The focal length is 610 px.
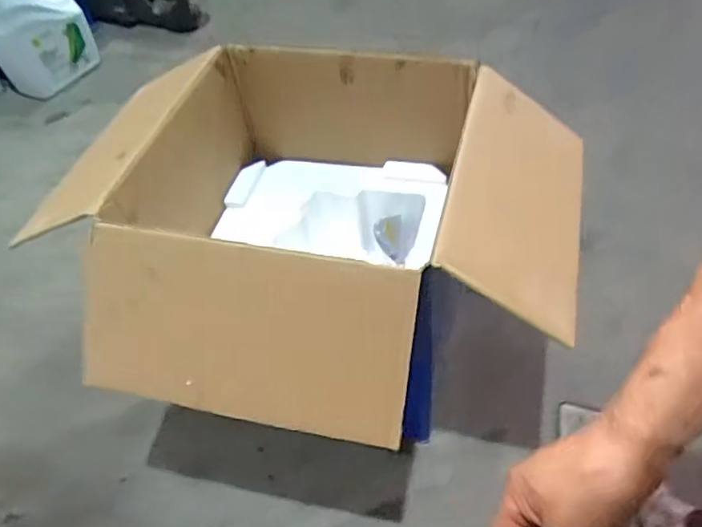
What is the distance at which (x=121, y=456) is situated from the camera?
33.85 inches

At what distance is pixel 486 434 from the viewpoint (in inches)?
32.53

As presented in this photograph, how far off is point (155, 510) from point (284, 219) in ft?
1.52

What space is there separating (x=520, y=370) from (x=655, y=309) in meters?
0.31

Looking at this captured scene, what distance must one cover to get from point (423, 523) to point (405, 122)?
0.62 m

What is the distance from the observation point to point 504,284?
0.59 m

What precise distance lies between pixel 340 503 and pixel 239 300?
1.135 feet

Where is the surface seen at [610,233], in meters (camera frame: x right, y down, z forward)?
(0.450, -0.050, 1.046)

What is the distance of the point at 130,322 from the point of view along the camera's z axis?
0.61m

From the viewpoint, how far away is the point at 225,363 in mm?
606

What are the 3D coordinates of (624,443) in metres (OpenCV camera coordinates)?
(0.157, 0.103, 0.337)

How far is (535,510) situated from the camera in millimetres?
364

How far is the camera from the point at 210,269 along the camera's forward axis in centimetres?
58.6

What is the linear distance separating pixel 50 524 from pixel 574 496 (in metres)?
0.73

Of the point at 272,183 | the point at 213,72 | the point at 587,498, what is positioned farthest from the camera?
the point at 272,183

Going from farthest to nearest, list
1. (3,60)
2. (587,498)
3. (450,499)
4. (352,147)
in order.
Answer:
(3,60) → (352,147) → (450,499) → (587,498)

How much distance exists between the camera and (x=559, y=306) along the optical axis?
23.58 inches

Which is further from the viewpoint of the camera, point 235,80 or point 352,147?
point 352,147

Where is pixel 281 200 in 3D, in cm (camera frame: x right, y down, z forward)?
(-10.6, -9.5, 97.8)

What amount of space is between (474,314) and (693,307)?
47.9 centimetres

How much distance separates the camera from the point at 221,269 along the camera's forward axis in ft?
1.91

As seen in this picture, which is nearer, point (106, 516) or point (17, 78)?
point (106, 516)

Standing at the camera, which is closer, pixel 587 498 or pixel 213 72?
pixel 587 498
